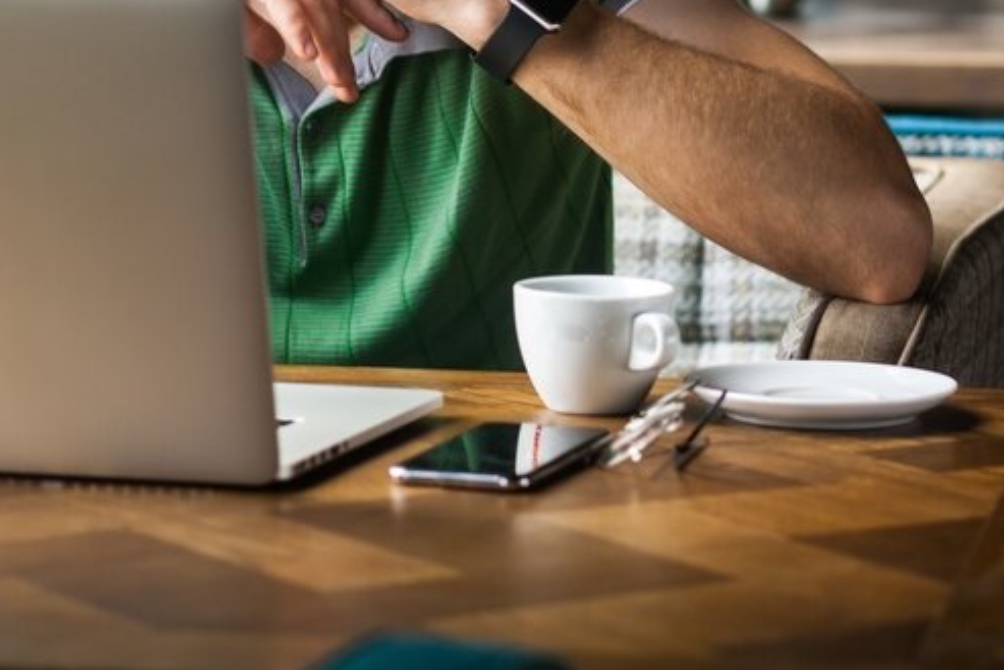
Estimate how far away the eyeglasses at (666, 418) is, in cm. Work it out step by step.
Opposite edges: (608, 467), (727, 386)
Actual span across the view ≈ 8.1 cm
Span in the image = √((727 - 608)² + (467 - 386)²) = 144 px
Focal length ≈ 4980 px
Distance from the camera = focal length · actual span / span in the image = 4980 · 8.1 / 144 = 280.1 cm
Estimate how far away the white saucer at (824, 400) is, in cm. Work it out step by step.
Opposite edges: (694, 392), (956, 392)
Actual span across the view ≈ 15.1 cm
Span in the image = 956 - 694 = 262 px
Distance from the camera = focal length · actual span / span in the image = 4980 · 15.1 / 262 = 287.0 cm
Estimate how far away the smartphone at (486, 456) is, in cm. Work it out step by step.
Opposite edges: (403, 460), (596, 459)
Actual span across the view ≈ 10.7 cm
Span in the image = √((596 - 403)² + (460 - 459)²) = 193 px
Distance from the camera = focal length · actual span / span in the image = 4980 · 10.7 / 193 = 276.1 cm
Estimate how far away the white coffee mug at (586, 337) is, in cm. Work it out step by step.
Opposite edges: (515, 334), (681, 334)
Actual span across the view ≈ 9.5 cm
Span in the image = 681 - 515 = 166 px
Distance from the camera = focal length · actual span / span in the image = 4980 · 9.5 / 166 = 285.0 cm
